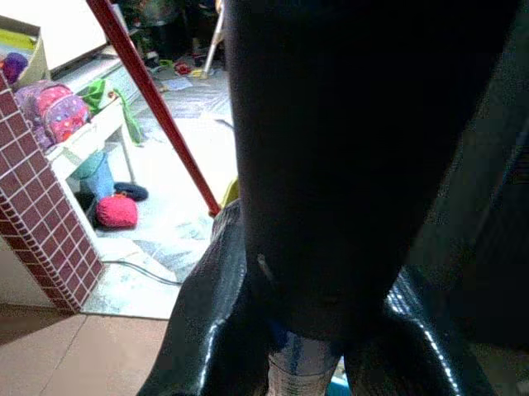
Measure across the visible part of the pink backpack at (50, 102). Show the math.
Actual size: about 18.0 cm
Opposite edges: (40, 81), (68, 136)
Size in the image = sqrt((68 - 40)^2 + (136 - 81)^2) = 62 px
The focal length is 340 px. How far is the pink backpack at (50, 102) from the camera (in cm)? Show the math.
Distance from the camera = focal length * actual size / size in the image = 340 * 18.0 / 62 = 98.7 cm
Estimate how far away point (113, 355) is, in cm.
89.2
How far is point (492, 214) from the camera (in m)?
0.640
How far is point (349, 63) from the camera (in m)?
0.044
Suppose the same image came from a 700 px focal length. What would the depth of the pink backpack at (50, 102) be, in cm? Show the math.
Distance from the camera = focal length * actual size / size in the image = 700 * 18.0 / 62 = 203.2 cm
